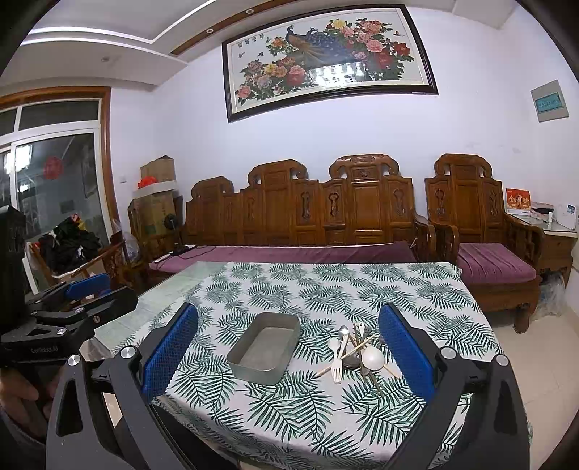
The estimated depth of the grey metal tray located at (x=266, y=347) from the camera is 0.5 m.
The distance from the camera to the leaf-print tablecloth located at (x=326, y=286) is 0.8 m.
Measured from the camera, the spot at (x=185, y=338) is 0.1 m away.
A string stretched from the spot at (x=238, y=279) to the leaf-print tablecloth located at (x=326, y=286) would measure 0.4 m.
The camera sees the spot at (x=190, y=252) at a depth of 1.9 m.
